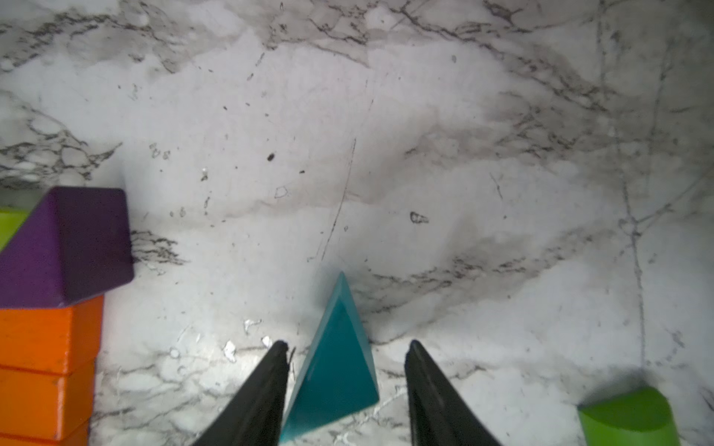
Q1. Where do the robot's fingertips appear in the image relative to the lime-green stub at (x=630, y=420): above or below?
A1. above

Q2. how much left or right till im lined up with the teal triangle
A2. 5 millimeters to the left

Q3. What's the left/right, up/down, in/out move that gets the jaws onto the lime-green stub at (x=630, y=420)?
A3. 120 millimeters to the right; 33 millimeters down; 1 millimeter back

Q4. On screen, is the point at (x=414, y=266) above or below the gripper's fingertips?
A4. above

